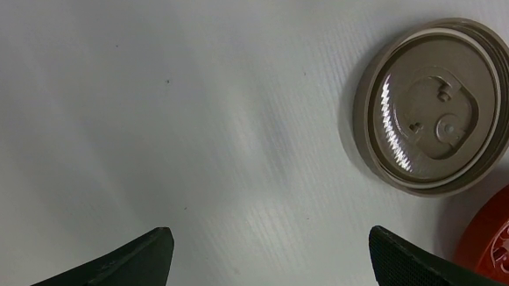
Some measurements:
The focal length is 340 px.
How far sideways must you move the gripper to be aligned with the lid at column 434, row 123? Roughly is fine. Looks like 12 cm to the right.
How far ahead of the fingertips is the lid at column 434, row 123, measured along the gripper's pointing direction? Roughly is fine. 11 cm more.
